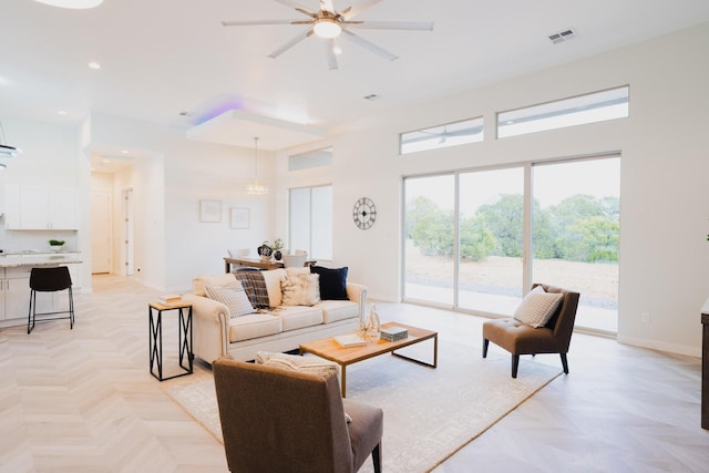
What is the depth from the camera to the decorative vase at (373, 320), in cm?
360.9
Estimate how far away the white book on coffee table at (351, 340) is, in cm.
329.3
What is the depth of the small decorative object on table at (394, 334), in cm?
344.5
